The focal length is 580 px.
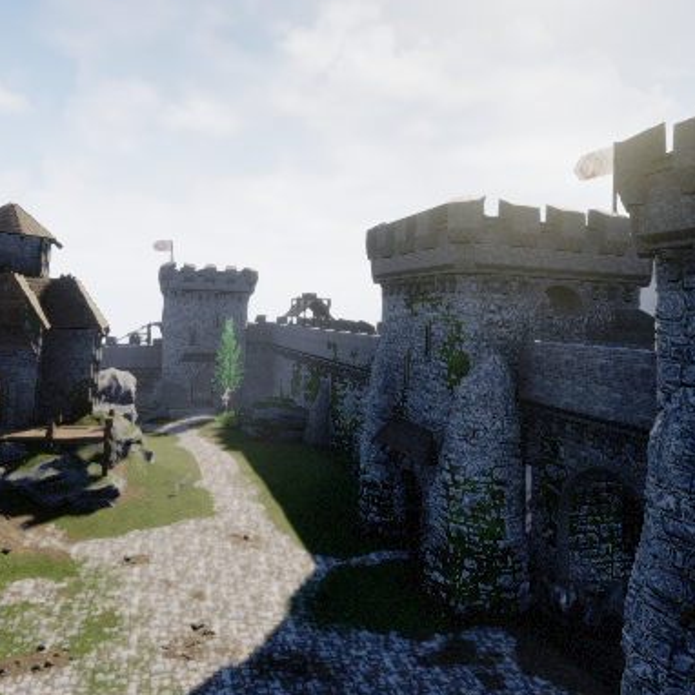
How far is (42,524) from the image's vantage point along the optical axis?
97.5 ft

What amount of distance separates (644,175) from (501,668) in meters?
17.0

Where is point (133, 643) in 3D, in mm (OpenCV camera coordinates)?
(-7319, 9845, 21318)

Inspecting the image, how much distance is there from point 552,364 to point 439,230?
7805 millimetres

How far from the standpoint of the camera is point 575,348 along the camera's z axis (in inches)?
930

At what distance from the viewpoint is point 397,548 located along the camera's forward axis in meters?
31.3

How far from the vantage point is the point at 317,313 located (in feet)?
233

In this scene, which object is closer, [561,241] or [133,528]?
[561,241]

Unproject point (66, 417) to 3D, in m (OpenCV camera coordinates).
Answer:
(-18.20, 4.30, 38.13)

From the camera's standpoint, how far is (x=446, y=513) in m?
26.3

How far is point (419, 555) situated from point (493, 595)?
5.11 meters

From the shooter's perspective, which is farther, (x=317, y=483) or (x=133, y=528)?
(x=317, y=483)

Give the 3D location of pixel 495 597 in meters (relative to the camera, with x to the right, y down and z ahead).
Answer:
(5.93, 9.85, 25.49)

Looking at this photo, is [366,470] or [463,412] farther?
[366,470]

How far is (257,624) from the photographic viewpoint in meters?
23.1

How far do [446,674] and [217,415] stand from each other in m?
48.0

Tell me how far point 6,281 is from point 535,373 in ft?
97.9

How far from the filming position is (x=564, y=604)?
2533 centimetres

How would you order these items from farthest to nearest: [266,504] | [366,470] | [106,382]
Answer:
1. [106,382]
2. [266,504]
3. [366,470]

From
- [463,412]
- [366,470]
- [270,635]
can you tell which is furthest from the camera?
[366,470]

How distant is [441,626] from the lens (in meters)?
24.4

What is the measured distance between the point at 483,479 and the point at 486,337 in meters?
6.00

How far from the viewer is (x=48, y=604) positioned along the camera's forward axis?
23.5 m
